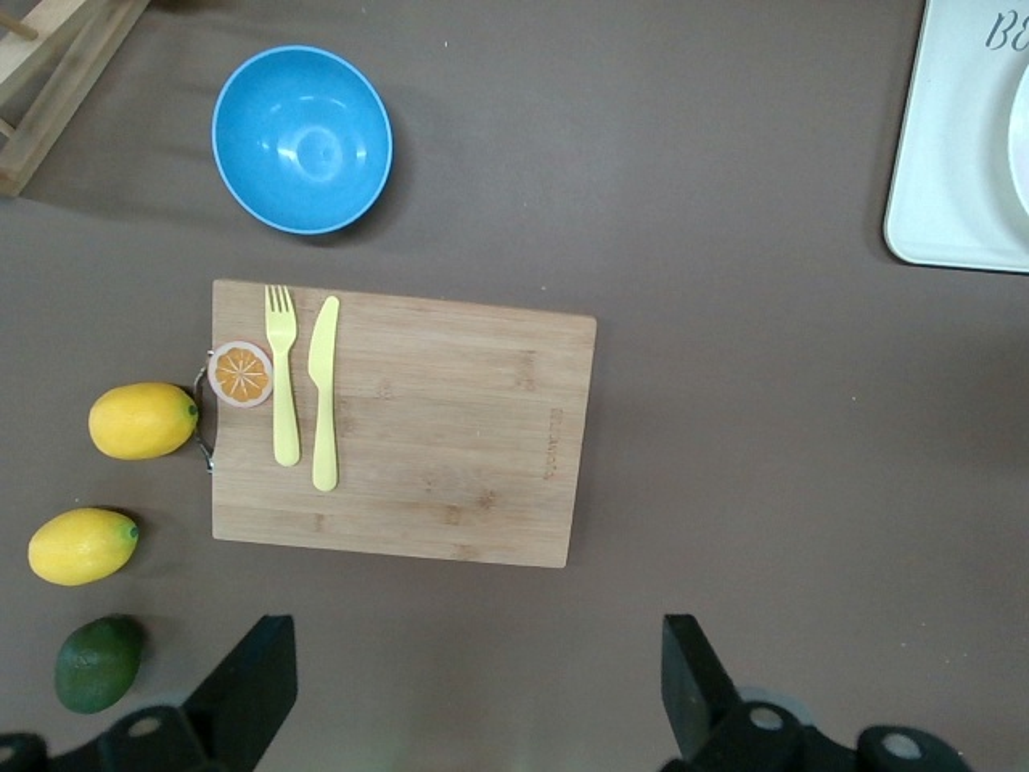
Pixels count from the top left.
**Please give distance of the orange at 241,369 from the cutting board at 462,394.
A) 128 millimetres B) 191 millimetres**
B) 191 millimetres

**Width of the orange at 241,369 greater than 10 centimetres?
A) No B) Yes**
A) No

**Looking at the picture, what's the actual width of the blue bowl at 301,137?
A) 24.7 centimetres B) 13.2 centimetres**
B) 13.2 centimetres

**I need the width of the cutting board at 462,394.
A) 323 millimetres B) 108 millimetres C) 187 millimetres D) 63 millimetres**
A) 323 millimetres

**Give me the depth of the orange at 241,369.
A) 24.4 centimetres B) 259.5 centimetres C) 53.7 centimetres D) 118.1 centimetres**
C) 53.7 centimetres

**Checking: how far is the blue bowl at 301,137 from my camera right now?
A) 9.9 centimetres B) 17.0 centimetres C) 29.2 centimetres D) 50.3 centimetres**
D) 50.3 centimetres

